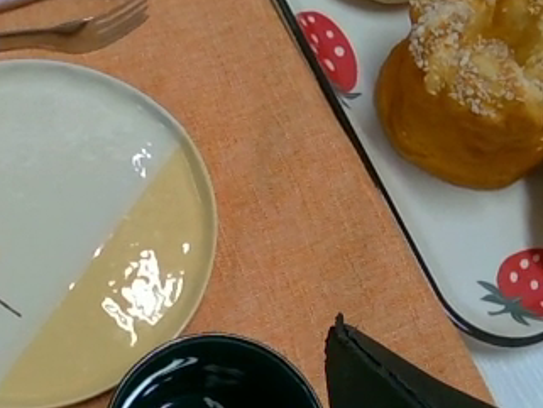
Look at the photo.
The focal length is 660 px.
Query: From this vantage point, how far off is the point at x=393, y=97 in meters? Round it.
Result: 0.42 m
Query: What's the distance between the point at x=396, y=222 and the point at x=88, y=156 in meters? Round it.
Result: 0.18 m
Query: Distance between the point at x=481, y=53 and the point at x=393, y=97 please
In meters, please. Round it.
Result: 0.06 m
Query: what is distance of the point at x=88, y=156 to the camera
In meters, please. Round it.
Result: 0.37 m
